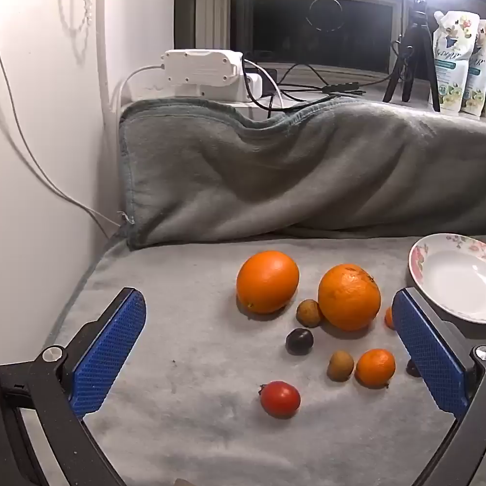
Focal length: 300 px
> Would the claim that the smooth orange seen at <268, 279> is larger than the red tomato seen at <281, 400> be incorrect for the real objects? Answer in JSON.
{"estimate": "no"}
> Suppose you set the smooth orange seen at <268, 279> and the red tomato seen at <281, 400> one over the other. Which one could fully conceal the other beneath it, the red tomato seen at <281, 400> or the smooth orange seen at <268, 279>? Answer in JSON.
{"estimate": "the smooth orange"}
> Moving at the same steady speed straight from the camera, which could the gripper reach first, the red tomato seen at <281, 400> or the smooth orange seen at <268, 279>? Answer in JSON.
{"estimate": "the red tomato"}
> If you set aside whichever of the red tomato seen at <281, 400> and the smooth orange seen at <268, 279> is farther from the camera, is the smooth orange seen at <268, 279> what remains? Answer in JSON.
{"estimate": "no"}
